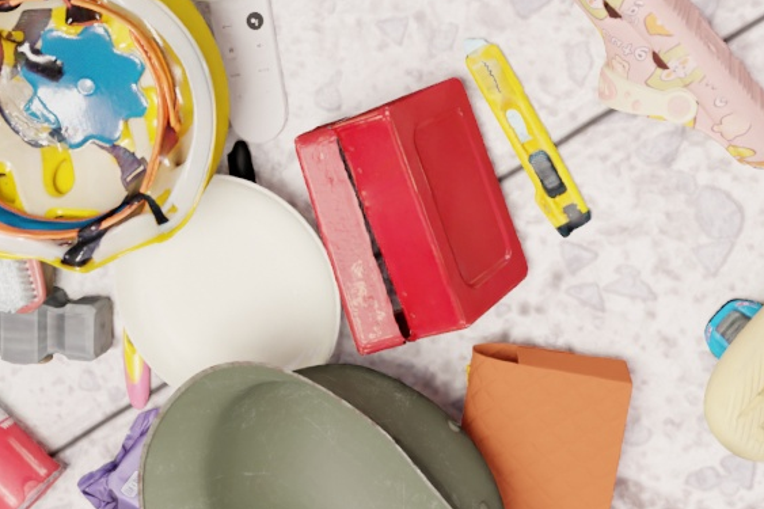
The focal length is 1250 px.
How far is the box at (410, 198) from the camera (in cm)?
83.9
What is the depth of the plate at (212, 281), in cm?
91.9
